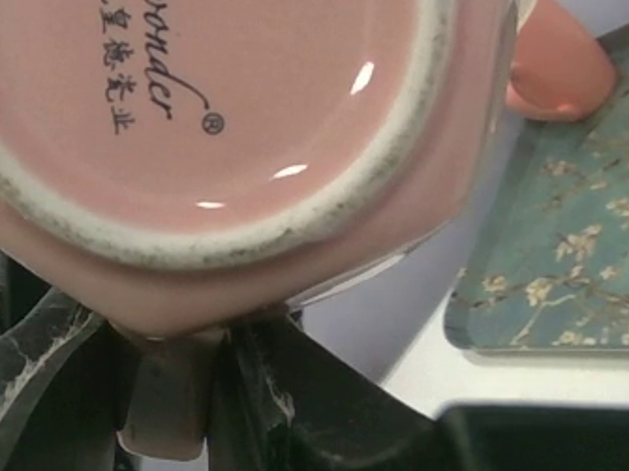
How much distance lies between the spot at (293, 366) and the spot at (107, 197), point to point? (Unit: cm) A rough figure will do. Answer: 4 centimetres.
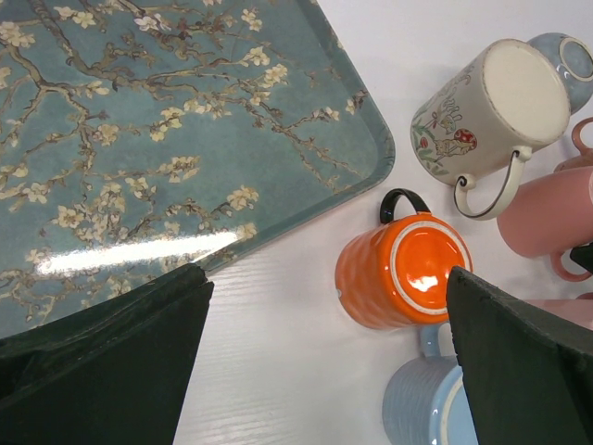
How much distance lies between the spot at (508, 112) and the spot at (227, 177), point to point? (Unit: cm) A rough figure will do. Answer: 24 centimetres.
